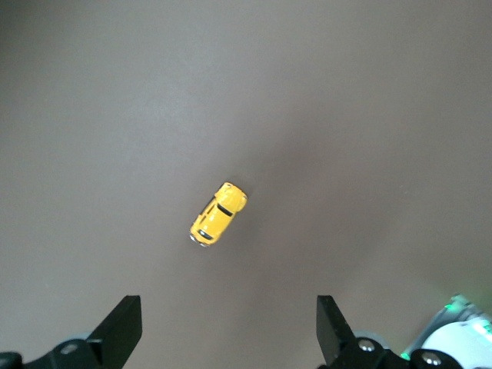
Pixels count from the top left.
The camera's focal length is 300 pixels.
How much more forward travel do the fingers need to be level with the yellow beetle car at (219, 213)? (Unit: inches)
Estimated 11.5 inches.

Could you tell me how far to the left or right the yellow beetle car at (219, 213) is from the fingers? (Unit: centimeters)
Estimate: 3.4 centimeters left.

